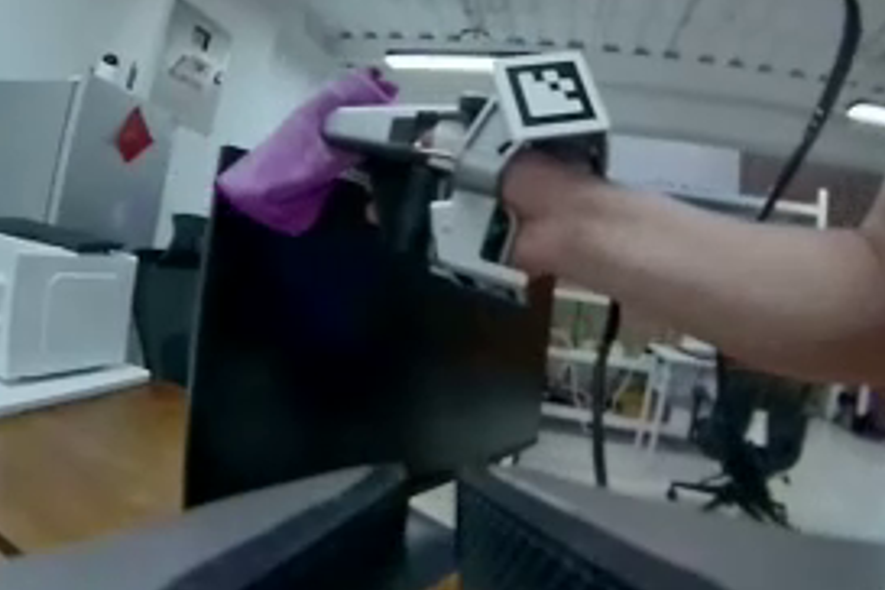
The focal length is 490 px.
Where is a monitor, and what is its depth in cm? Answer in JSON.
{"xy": [325, 345], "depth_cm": 43.7}
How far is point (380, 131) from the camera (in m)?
0.32
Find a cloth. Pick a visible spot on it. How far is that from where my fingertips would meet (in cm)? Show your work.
Where the fingertips would meet: at (435, 455), depth: about 11.0 cm
Cloth: at (299, 150), depth: about 33.1 cm
Forward = object depth - fingertip depth = 33.1 - 11.0 = 22.1 cm
Right of the fingertips: about -7.8 cm
Down from the fingertips: about -10.8 cm
Total distance = sqrt(forward^2 + right^2 + down^2) = sqrt(22.1^2 + (-7.8)^2 + (-10.8)^2) = 25.8 cm
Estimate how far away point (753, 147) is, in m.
3.23
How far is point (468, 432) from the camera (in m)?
0.61
